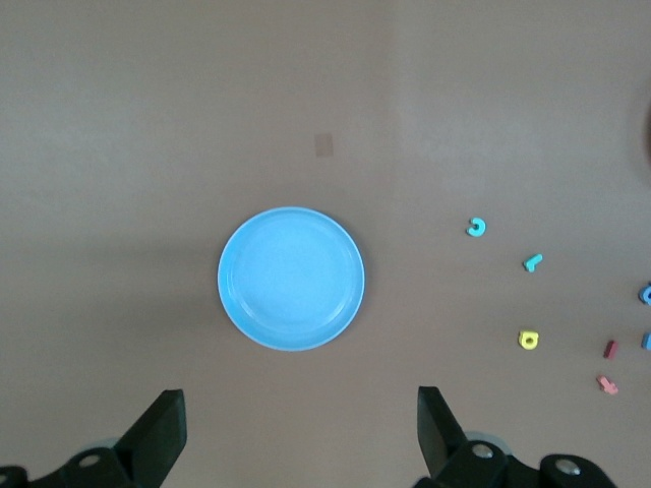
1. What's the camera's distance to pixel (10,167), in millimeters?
Close to 525 millimeters.
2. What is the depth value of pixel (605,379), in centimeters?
That's 58.8 centimeters.
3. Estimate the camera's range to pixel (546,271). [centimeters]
It's roughly 56.6 centimeters from the lens.
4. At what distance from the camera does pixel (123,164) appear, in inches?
Its depth is about 20.8 inches.
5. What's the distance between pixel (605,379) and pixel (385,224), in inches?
They're about 16.2 inches apart.
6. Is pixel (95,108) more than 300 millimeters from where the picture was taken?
Yes.
